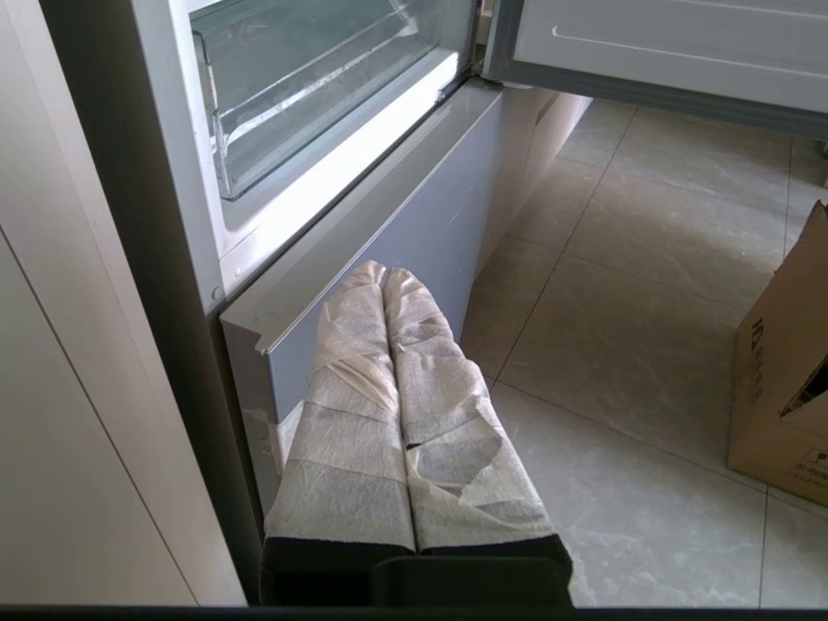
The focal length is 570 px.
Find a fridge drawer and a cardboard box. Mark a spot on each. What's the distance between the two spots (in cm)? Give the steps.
Fridge drawer: at (406, 221), depth ≈ 60.8 cm
Cardboard box: at (805, 441), depth ≈ 109.5 cm
Offset in the image plane ≈ 90.9 cm
Depth offset = 109.5 - 60.8 = 48.7 cm
Total distance = √(offset in the image plane² + depth offset²) = √(90.9² + 48.7²) = 103.1 cm
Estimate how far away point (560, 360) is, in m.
1.495
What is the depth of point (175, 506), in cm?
58.1
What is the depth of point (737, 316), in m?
1.609
